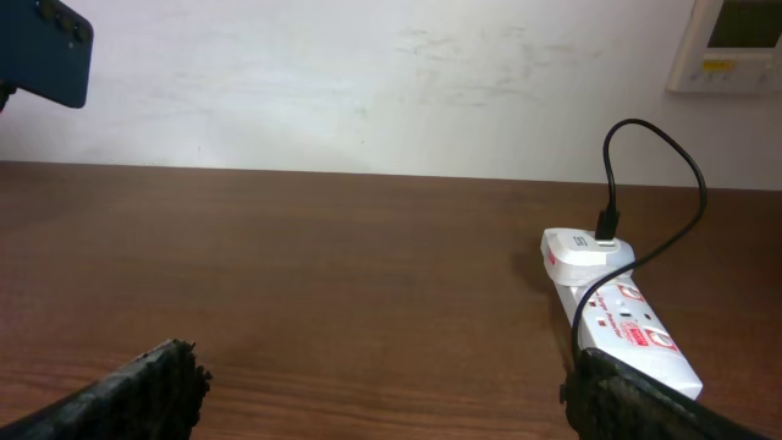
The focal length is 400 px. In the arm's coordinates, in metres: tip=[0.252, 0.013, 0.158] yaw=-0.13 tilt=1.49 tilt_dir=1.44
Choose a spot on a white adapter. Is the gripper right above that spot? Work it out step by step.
White adapter: at (623, 329)
Spot straight below the gripper: below the image
Gap right in the image ≈ 0.179 m
Gap up in the image ≈ 0.160 m
Image right, in the arm's axes = (cos(yaw), sin(yaw)) = (cos(-0.13), sin(-0.13)) = (0.992, -0.130)
Image up, in the arm's axes = (-sin(yaw), cos(yaw)) = (0.130, 0.992)
Move = gap right × image right + gap up × image up = 0.179 × (0.992, -0.130) + 0.160 × (0.130, 0.992) = (0.198, 0.135) m
Goal = tip + move = (0.252, 0.013) + (0.198, 0.135) = (0.450, 0.148) m
Length of the move = √(0.198² + 0.135²) = 0.240 m
Lined up (within 0.02 m)? 0.240 ≥ 0.02, so no
